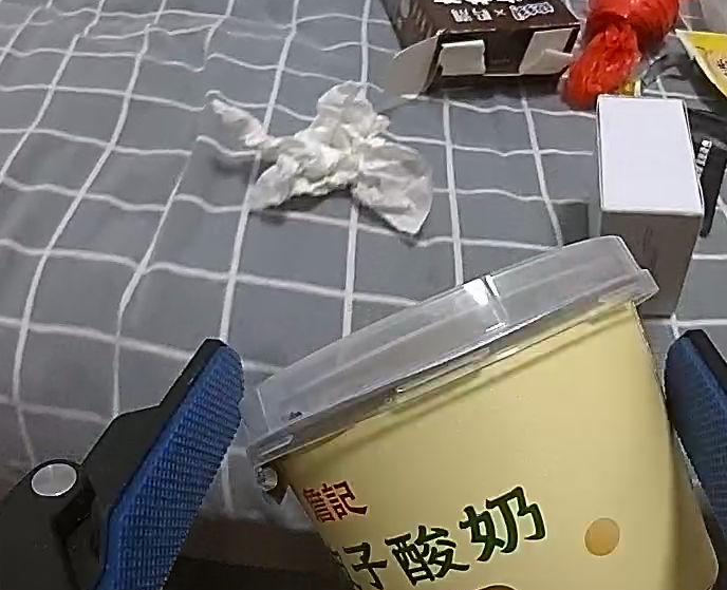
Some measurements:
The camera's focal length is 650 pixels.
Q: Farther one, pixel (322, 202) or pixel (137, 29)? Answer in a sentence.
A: It's pixel (137, 29).
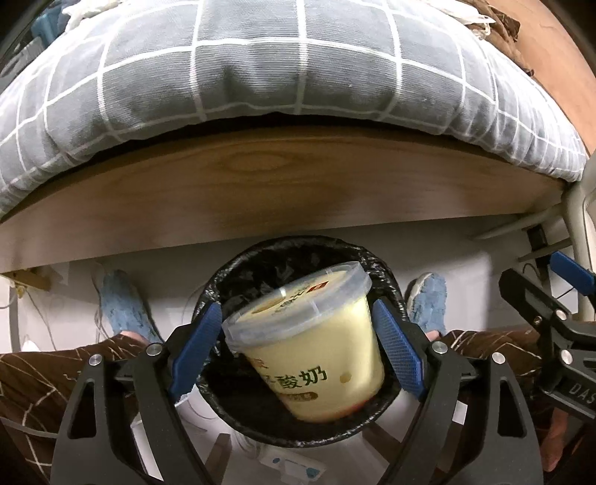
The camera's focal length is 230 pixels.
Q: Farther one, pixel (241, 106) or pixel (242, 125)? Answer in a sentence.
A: It's pixel (242, 125).
